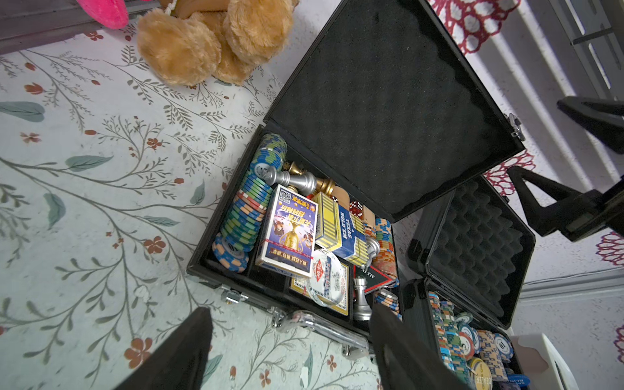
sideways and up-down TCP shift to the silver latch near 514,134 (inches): 10.9 to the right / 1.0 up
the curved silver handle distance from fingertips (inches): 4.3
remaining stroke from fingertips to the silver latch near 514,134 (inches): 8.5
